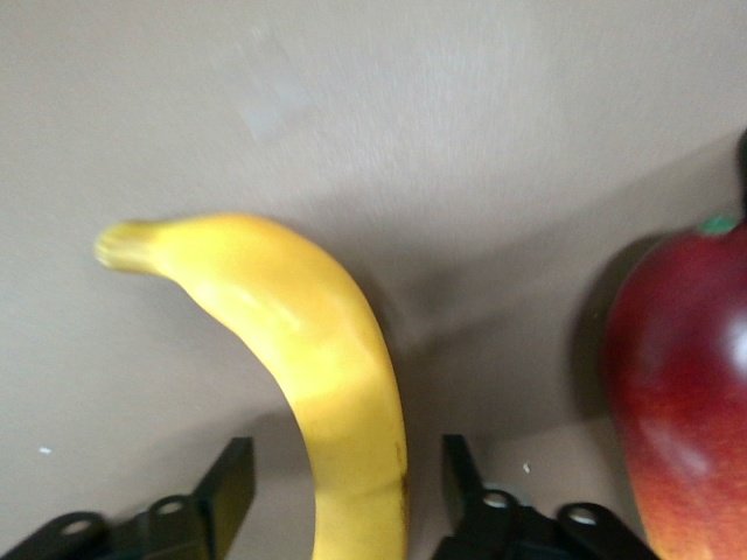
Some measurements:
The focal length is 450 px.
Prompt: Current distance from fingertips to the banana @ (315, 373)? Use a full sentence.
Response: Right now, the banana @ (315, 373) is 1.7 in from the gripper tips.

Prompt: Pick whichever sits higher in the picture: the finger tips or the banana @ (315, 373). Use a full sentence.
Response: In the picture, the banana @ (315, 373) appears higher than the finger tips.

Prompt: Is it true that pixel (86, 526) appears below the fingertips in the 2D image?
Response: Yes.

